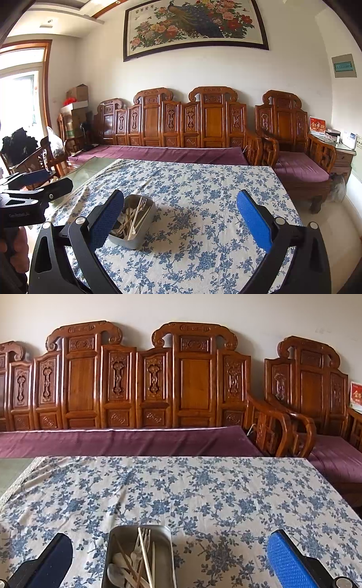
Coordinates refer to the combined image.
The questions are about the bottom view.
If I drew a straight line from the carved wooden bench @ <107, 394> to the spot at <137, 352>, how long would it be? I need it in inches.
Approximately 12.6 in.
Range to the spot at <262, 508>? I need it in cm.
Approximately 61.1 cm.
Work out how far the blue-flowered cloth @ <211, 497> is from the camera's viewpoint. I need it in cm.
Approximately 65.4 cm.
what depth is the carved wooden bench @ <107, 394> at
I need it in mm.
Approximately 1430 mm.
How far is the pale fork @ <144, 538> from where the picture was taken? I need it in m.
Approximately 0.452 m.
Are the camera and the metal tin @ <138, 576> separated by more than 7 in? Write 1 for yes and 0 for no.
1
